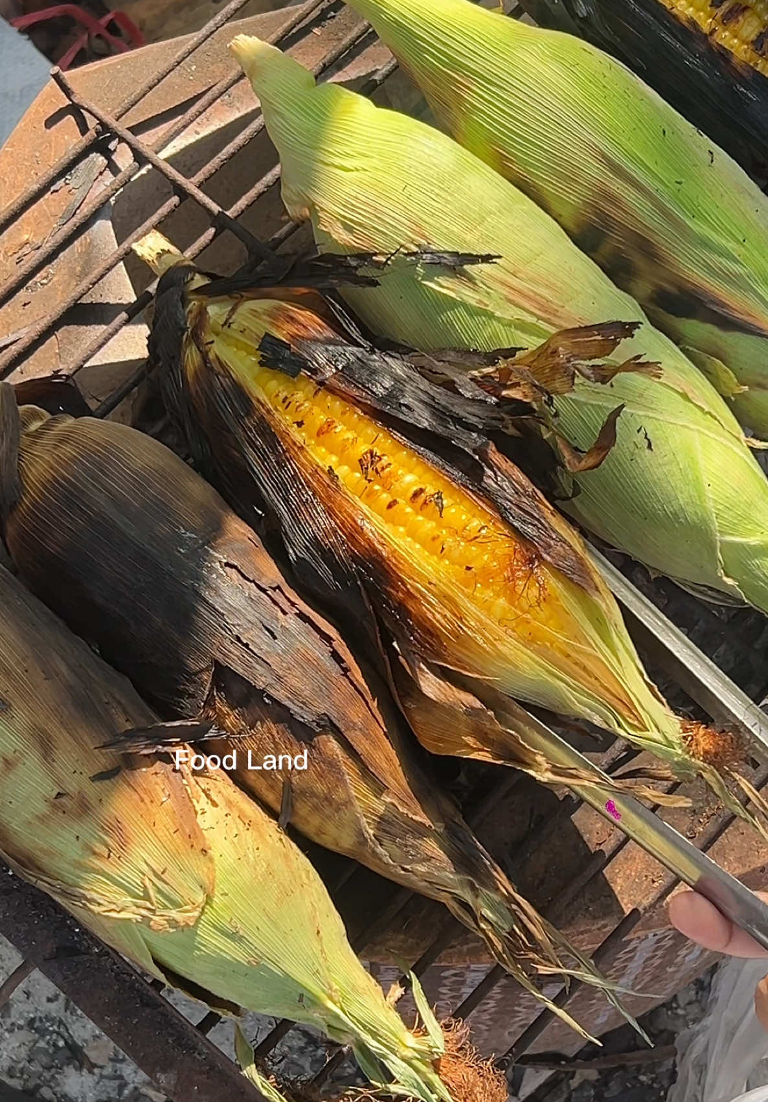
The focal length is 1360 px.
Input: How far are the spot at [395, 7] and the grill grate bar at [158, 164] from each other? Tell me briefly.
Output: Straight line: 4.0 inches.
Input: What's the distance from my viewpoint to the grilled corn cob at [406, 532]? Tell me briefly.
Output: I'd say 15.7 inches.
Input: How far back from the lens is the spot at [395, 7]? Tell me briefly.
Output: Looks like 17.0 inches.
Input: Guess how far the grill grate bar at [158, 164] is from the lens. Tell me briefly.
Output: Its depth is about 18.9 inches.
Input: What's the z-distance of the spot at [272, 910] from the camera? Tell me briefly.
Output: Approximately 15.2 inches.
Input: Between the spot at [173, 103] and the spot at [282, 919], which is nearer the lens? Tell me briefly.
Output: The spot at [282, 919], it seems.
Input: What's the distance between the grilled corn cob at [406, 532] and the spot at [282, 919]? Tell me briefly.
Output: I'd say 4.6 inches.
